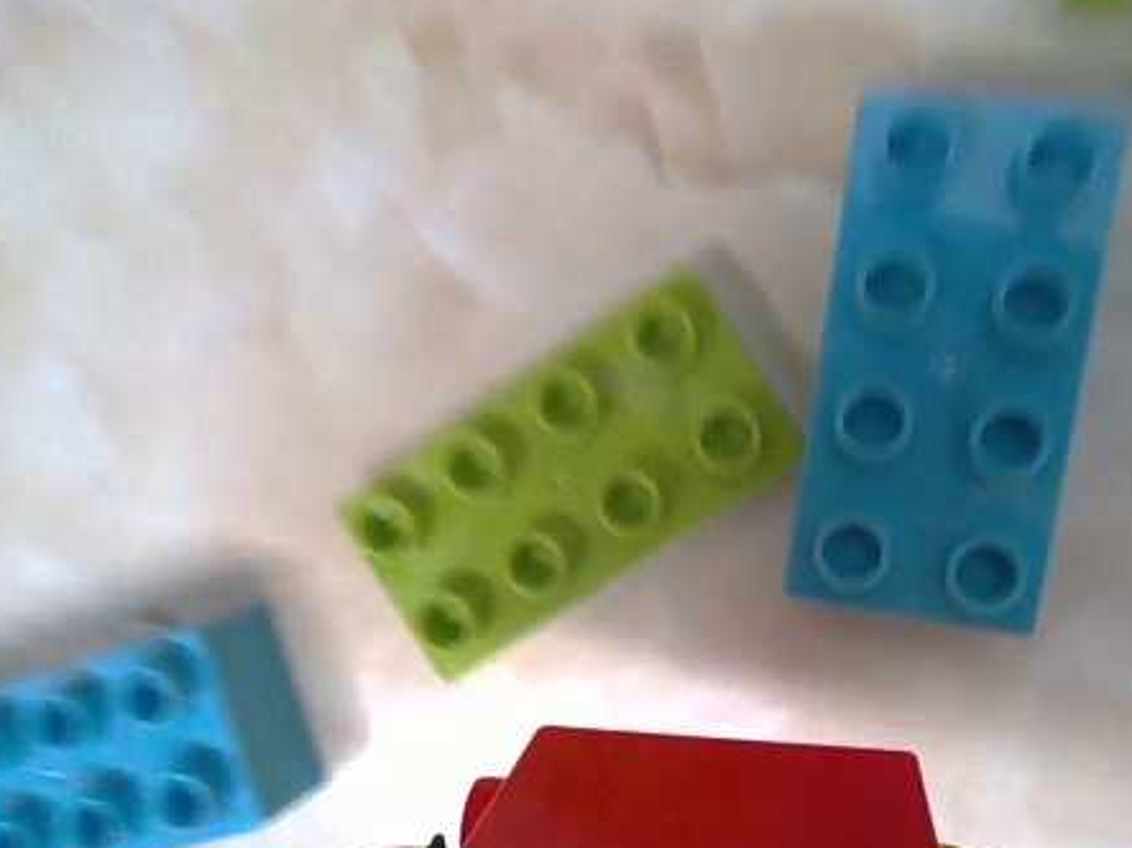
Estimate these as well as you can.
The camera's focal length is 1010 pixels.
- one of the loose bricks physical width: 0.031 m
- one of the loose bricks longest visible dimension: 0.063 m
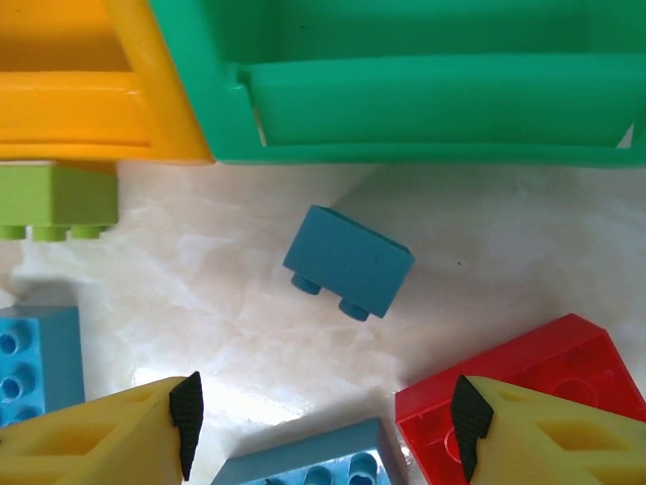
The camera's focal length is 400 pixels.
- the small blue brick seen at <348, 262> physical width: 0.020 m
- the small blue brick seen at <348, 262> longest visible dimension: 0.031 m
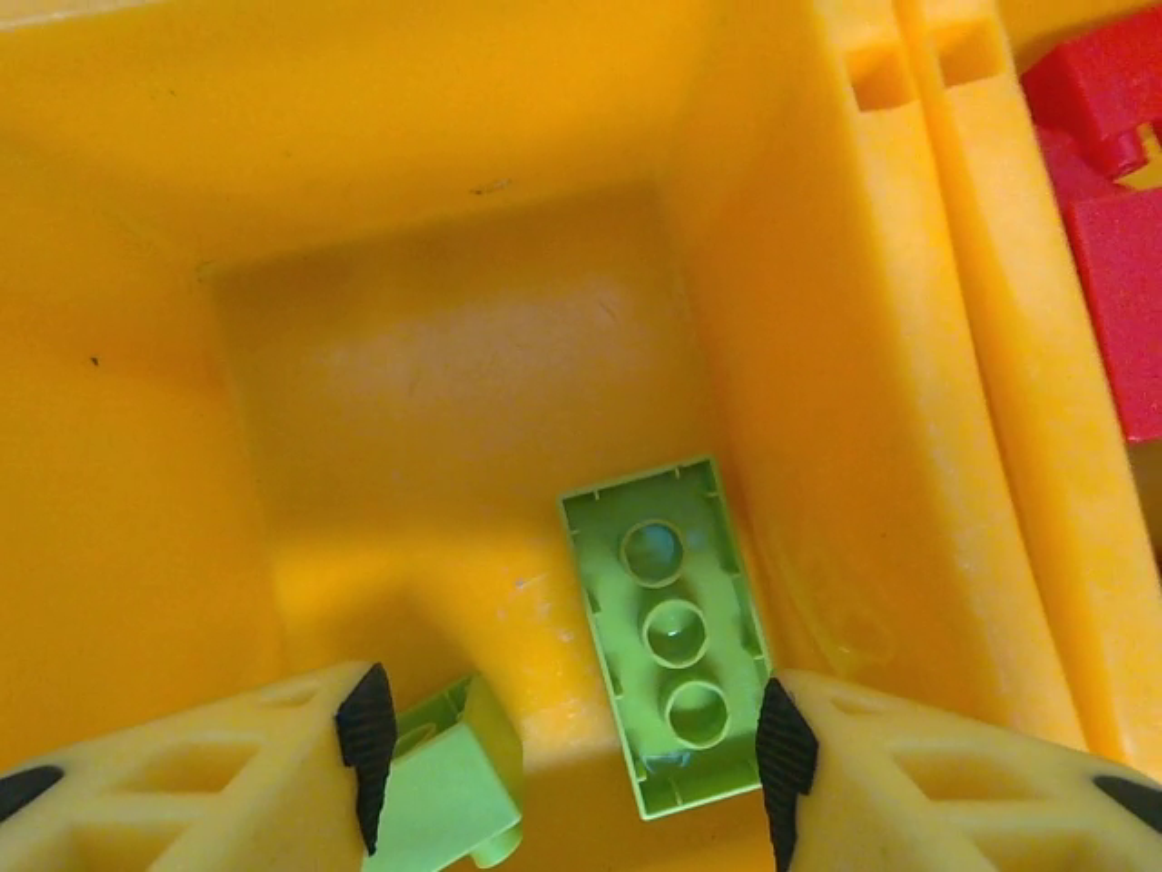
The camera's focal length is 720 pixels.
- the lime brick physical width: 0.032 m
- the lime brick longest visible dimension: 0.063 m
